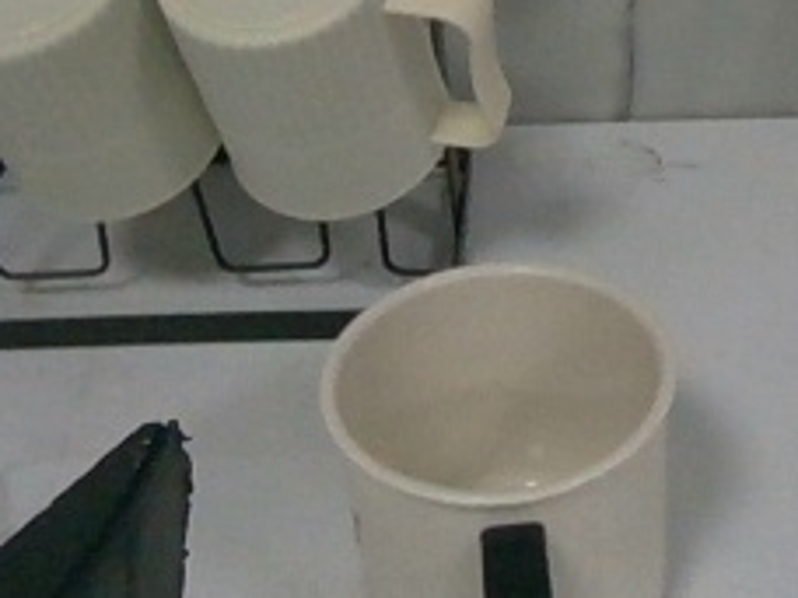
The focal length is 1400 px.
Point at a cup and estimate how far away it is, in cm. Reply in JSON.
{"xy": [495, 400], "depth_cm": 43.5}
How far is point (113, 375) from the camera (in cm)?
50.2
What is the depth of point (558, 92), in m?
0.638
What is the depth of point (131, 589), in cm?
9.1
